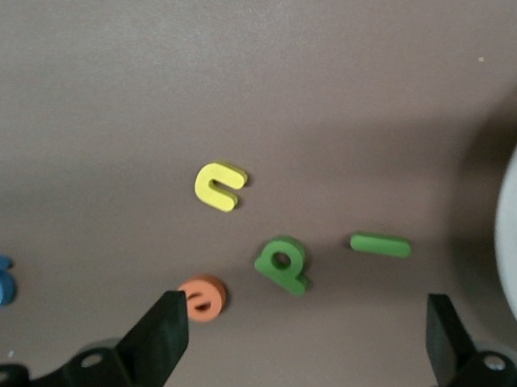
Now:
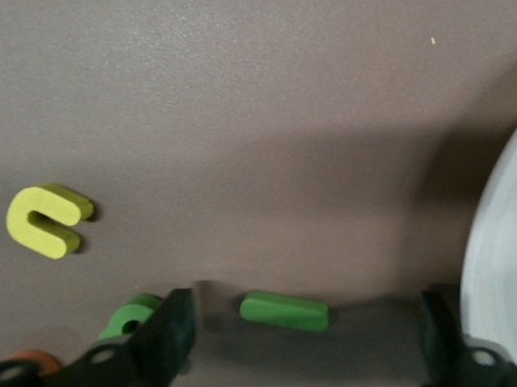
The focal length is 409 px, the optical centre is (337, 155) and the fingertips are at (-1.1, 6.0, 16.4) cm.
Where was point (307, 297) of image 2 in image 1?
[394, 234]
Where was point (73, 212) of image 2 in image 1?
[239, 180]
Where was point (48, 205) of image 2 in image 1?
[223, 175]
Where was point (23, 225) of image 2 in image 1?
[206, 189]
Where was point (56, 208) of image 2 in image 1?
[227, 177]
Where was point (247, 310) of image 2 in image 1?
[355, 243]
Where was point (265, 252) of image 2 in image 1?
[365, 204]
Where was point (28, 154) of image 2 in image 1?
[204, 140]
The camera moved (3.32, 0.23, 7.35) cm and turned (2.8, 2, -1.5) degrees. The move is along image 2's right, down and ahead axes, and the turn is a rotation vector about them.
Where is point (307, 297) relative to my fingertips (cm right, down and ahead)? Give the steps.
Match in image 1: (394, 234)
Lens distortion: small
Without the rotation = (394, 234) rotated by (-2.8, -2, 1.5) degrees = (378, 256)
Shift in x = 378 - 307 = 71 px
Pixels from centre = 378 - 337 = 41 px
Depth = (focal length · move right - pixels from centre · move ahead) / shift = (409 · 3.32 - 41 · 7.35) / 71 = (1357.88 - 301.35) / 71 = 1056.53 / 71 = 14.9 cm
Right of the camera = (x - centre x) · depth / focal length = (307 - 337) · 14.9 / 409 = -1.1 cm
Down from the camera = (y - centre y) · depth / focal length = (297 - 155) · 14.9 / 409 = 5.2 cm
Offset = (right, down, depth) - fingertips = (-1.1, 5.2, 14.9) - (-1.1, 6.0, 16.4) = (0.0, -0.8, -1.5) cm
Between the fingers? yes
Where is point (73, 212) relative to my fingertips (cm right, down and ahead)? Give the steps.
Match in image 1: (239, 180)
Lens distortion: small
Without the rotation = (239, 180) rotated by (-2.8, -2, 1.5) degrees = (222, 198)
Shift in x = 222 - 73 = 149 px
Pixels from centre = 222 - 337 = -115 px
Depth = (focal length · move right - pixels from centre · move ahead) / shift = (409 · 3.32 - (-115) · 7.35) / 149 = (1357.88 - (-845.25)) / 149 = 2203.13 / 149 = 14.8 cm
Right of the camera ≈ -9.7 cm
Down from the camera ≈ 2.1 cm
Offset = (right, down, depth) - fingertips = (-9.7, 2.1, 14.8) - (-1.1, 6.0, 16.4) = (-8.6, -3.9, -1.6) cm
Between the fingers? no
